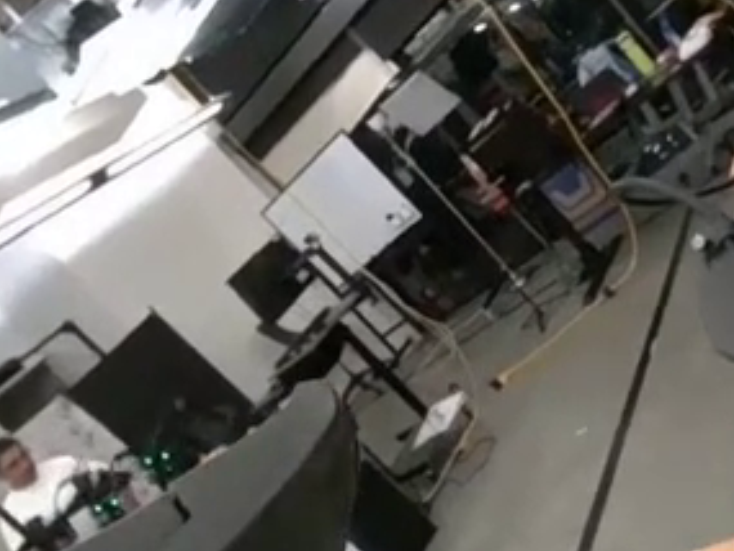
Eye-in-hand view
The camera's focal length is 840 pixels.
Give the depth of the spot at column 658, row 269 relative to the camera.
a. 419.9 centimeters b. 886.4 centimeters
a.
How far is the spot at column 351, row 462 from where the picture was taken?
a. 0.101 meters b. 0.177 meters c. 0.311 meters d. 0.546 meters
a.
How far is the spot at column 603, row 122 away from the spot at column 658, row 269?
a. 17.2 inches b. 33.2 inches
b.
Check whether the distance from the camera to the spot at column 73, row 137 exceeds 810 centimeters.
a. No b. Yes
a.
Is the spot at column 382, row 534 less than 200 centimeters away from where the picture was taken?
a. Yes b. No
b.
